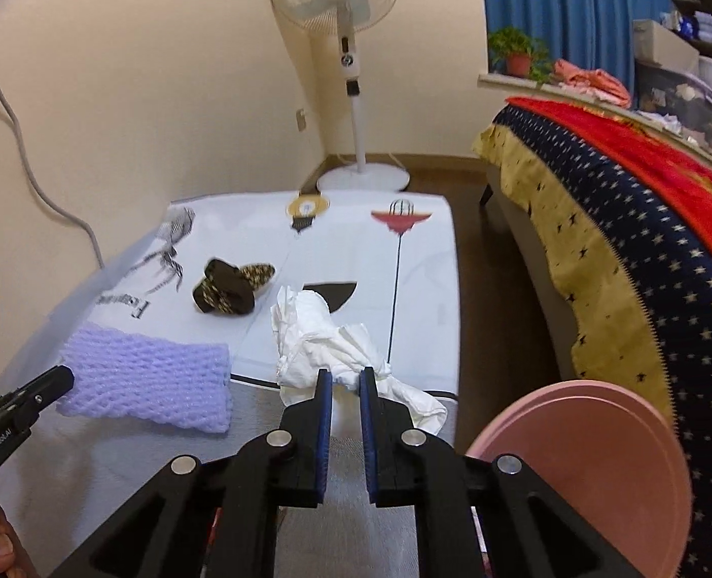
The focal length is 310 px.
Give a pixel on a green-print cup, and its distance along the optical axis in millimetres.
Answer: No green-print cup in view, so I can't say.
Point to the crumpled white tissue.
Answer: [330, 342]
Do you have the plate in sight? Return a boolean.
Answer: false
